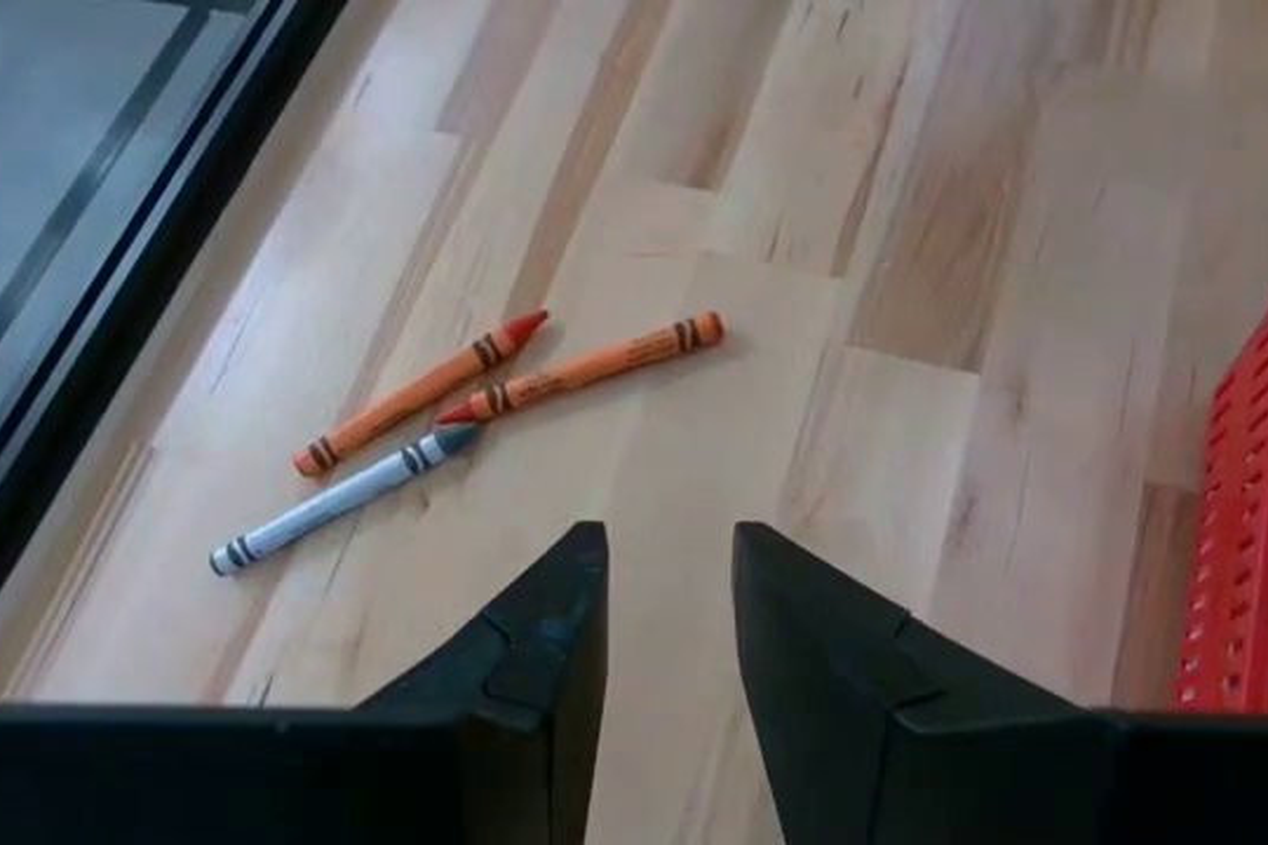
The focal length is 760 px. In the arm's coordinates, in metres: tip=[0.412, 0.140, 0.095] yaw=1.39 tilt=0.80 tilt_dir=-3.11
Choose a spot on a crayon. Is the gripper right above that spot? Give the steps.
Crayon: pixel (693, 332)
Where the gripper would land: (729, 659)
Offset right in the picture ≈ -0.004 m
Offset up in the picture ≈ 0.094 m
Picture right, in the arm's axes = (cos(yaw), sin(yaw)) = (cos(1.39), sin(1.39)) = (0.180, 0.984)
Picture up, in the arm's axes = (-sin(yaw), cos(yaw)) = (-0.984, 0.180)
Move = offset right * picture right + offset up * picture up = -0.004 * (0.180, 0.984) + 0.094 * (-0.984, 0.180) = (-0.093, 0.013) m
Target = tip + move = (0.412, 0.140) + (-0.093, 0.013) = (0.319, 0.153) m
Distance to move = sqrt((-0.093)^2 + 0.013^2) = 0.094 m
Lined up (within 0.02 m)? 0.094 >= 0.02, so no
